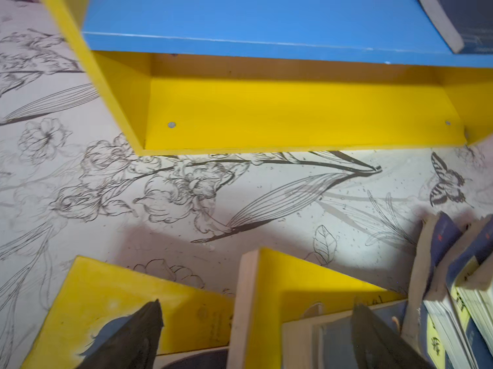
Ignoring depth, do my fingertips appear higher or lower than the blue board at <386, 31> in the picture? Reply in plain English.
In the picture, the fingertips appear lower than the blue board at <386, 31>.

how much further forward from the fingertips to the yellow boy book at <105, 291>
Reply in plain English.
2.3 inches.

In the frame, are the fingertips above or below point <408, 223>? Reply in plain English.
In the frame, the fingertips are below point <408, 223>.

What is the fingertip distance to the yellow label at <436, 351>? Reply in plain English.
7.4 inches in a straight line.

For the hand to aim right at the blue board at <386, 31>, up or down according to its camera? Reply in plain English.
It's up.

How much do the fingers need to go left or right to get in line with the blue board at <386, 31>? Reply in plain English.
Something like 4.8 inches right.

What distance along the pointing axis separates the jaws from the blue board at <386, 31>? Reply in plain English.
6.9 inches in the pointing direction.

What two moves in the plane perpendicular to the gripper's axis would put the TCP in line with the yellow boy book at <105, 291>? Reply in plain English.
To center the yellow boy book at <105, 291> on the tool axis, the gripper moves 4.4 inches left and 2.0 inches down.

